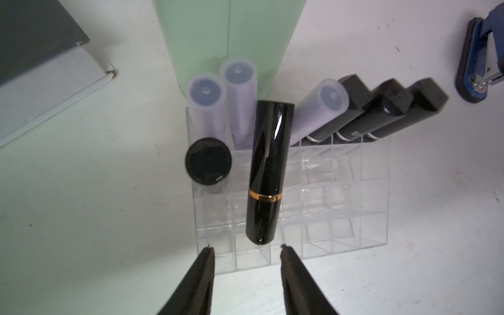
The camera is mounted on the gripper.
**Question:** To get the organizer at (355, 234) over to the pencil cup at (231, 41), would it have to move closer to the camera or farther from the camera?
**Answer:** closer

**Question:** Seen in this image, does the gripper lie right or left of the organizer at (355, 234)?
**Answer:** left

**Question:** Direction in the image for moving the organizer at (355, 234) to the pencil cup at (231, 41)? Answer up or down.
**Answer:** up

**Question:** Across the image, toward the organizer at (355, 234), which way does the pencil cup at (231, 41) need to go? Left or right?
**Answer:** right

